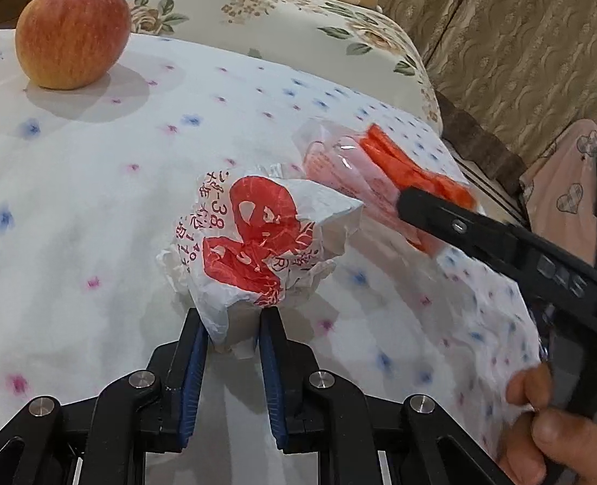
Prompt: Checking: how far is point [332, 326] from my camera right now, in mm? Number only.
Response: 158

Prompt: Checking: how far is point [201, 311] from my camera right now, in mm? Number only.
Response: 99

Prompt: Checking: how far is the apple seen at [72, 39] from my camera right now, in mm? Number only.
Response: 149

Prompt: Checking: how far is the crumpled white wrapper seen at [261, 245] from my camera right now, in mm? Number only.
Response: 100

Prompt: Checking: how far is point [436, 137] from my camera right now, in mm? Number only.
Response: 393

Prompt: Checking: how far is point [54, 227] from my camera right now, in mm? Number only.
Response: 124

